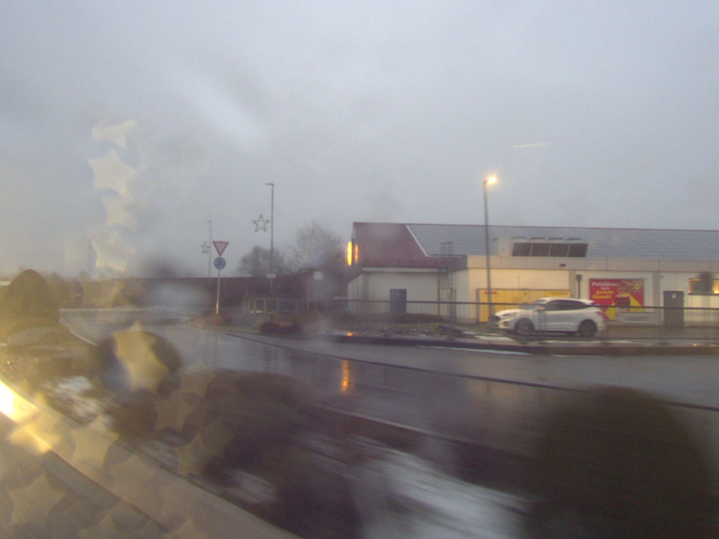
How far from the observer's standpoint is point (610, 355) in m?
14.2

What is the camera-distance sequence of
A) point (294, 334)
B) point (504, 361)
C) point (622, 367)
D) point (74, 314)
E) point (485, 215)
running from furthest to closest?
1. point (74, 314)
2. point (485, 215)
3. point (294, 334)
4. point (622, 367)
5. point (504, 361)

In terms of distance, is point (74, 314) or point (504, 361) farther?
point (74, 314)

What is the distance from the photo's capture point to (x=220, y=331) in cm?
1926

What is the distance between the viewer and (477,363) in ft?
37.9

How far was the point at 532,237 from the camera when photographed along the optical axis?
33.0m

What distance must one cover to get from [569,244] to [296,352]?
24.5m

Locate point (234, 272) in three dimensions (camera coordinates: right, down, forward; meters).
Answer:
(-6.24, 0.15, 26.20)

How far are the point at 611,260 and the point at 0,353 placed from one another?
102ft

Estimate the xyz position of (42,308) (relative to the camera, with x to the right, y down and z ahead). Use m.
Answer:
(-9.99, 1.19, 16.50)

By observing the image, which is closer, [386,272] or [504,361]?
[504,361]

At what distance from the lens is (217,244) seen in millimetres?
26047

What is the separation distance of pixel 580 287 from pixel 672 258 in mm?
6189

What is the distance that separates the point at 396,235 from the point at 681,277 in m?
21.6

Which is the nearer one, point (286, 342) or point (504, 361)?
point (504, 361)

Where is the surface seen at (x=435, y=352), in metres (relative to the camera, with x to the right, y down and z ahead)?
(1.93, 2.05, 13.43)

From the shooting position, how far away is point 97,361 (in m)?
9.45

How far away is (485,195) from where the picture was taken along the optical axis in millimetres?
21550

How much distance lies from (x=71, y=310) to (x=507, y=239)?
27.0 m

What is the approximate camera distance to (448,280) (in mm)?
36756

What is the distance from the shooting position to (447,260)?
3461 cm

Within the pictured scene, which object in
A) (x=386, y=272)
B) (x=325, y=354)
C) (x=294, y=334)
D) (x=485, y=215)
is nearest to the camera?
(x=325, y=354)

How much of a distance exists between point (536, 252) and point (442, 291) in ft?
23.2
